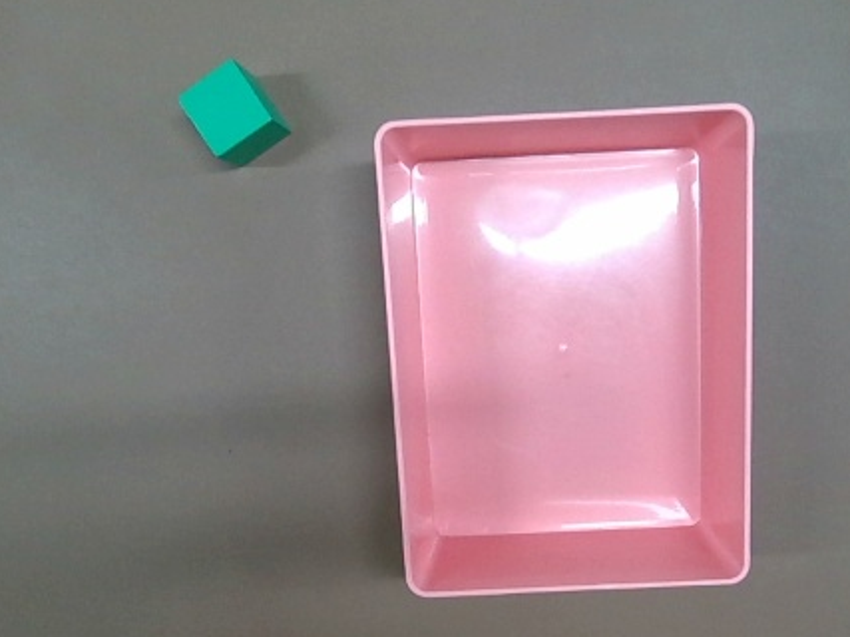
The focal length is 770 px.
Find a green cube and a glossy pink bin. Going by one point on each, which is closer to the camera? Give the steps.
Green cube: pixel (239, 120), depth ≈ 53.8 cm
Glossy pink bin: pixel (566, 249), depth ≈ 59.8 cm
Comparison: 53.8 < 59.8
Closer to the camera: green cube
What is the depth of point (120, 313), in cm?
61.3
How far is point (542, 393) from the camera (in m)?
0.621
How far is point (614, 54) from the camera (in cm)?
57.2
